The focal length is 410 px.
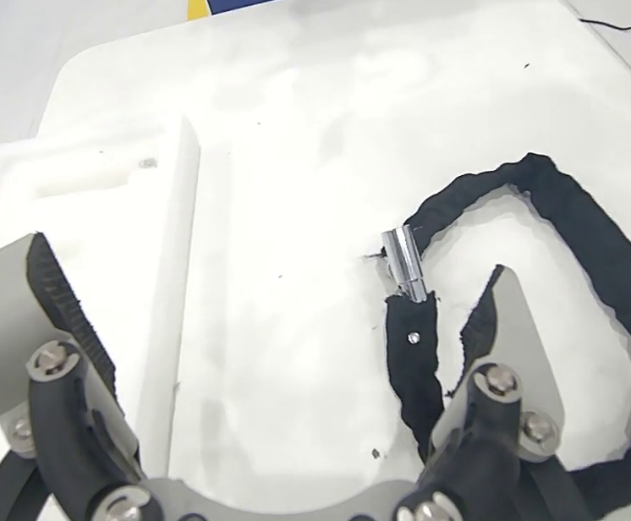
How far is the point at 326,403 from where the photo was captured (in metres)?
0.25

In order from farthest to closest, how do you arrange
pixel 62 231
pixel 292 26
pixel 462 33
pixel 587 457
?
pixel 292 26 → pixel 462 33 → pixel 62 231 → pixel 587 457

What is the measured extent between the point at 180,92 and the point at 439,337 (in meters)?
0.37

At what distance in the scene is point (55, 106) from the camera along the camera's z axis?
1.483ft

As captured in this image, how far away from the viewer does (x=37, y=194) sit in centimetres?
33.2

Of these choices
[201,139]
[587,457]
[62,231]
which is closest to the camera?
[587,457]

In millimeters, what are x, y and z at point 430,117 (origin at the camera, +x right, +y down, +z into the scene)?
(103, -128, 366)

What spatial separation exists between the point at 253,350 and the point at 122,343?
0.275 ft

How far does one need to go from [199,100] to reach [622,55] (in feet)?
4.79

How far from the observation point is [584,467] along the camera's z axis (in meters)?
0.22

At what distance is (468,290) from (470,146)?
0.14m

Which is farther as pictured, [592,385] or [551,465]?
[592,385]

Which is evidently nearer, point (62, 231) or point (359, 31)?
point (62, 231)

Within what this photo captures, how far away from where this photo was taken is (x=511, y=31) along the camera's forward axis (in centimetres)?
41.6

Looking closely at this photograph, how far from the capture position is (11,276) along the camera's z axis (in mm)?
86

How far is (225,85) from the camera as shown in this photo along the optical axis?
0.43 metres

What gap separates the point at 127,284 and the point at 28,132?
1.56m

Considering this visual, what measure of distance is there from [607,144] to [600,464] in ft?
0.80

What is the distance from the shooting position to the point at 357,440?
23.6cm

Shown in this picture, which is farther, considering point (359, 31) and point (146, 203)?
point (359, 31)

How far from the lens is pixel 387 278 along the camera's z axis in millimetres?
288

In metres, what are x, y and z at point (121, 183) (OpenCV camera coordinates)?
(-0.162, -0.064, 0.325)

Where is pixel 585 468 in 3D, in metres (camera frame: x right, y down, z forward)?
(0.135, 0.104, 0.208)
